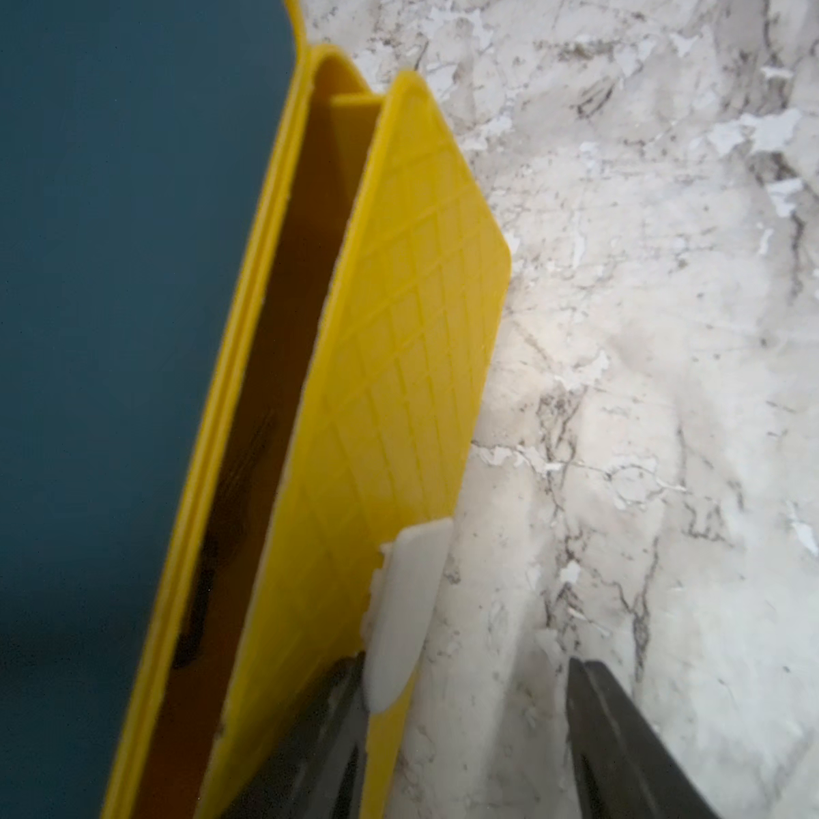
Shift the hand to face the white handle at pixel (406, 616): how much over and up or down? Adjust 1.3 centimeters left and 0.3 centimeters up.
